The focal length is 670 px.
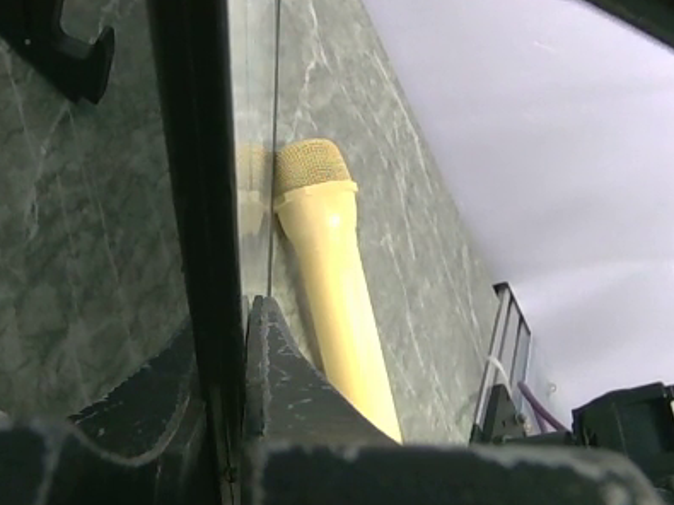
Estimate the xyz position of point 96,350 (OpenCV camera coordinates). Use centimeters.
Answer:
(-9.0, 3.7, 24.4)

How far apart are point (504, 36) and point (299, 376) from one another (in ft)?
2.229

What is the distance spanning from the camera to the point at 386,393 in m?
0.370

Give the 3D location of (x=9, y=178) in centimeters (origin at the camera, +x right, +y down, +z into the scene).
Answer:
(-11.9, -2.7, 23.1)

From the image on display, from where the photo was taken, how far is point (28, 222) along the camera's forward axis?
0.233m

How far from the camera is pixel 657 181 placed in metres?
0.727

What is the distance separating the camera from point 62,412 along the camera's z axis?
0.731ft

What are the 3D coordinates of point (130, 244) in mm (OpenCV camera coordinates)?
(-88, -3, 278)

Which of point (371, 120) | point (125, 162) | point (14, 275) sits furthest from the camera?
point (371, 120)

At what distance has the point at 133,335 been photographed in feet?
0.864

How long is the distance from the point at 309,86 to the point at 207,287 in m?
0.446

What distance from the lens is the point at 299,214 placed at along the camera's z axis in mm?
364

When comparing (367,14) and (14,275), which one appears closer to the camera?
(14,275)

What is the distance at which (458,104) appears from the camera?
74.5 centimetres

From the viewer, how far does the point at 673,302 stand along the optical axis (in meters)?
0.777

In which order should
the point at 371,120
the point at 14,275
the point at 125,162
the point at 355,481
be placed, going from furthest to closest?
1. the point at 371,120
2. the point at 125,162
3. the point at 14,275
4. the point at 355,481

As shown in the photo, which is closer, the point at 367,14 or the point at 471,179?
the point at 367,14

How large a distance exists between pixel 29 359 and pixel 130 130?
0.410 feet

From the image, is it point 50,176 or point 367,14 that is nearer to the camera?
point 50,176

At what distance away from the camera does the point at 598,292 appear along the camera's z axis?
79.5cm

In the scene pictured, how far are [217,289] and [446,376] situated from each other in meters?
0.501

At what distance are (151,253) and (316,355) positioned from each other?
0.421 feet

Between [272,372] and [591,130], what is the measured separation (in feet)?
2.291
